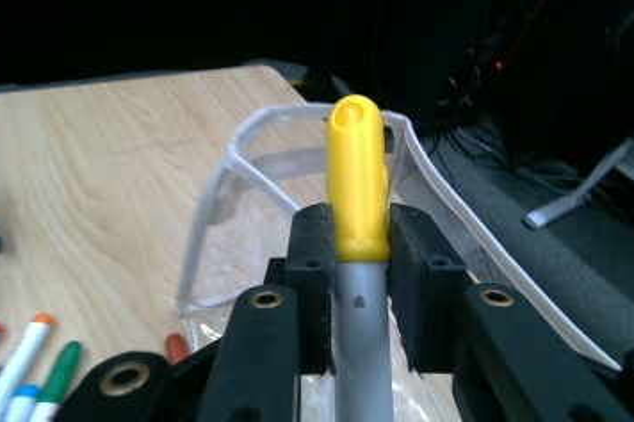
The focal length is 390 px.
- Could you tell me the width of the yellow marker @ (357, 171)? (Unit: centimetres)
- The true width of the yellow marker @ (357, 171) is 1.8 cm.
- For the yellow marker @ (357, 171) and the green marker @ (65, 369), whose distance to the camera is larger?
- Of the yellow marker @ (357, 171) and the green marker @ (65, 369), the one farther from the camera is the green marker.
